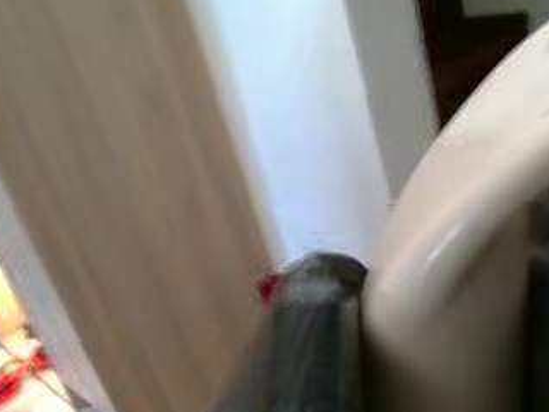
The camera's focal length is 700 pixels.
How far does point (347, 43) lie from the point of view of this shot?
around 1054mm
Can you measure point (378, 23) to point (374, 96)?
around 108mm
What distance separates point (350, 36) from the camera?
around 1045mm
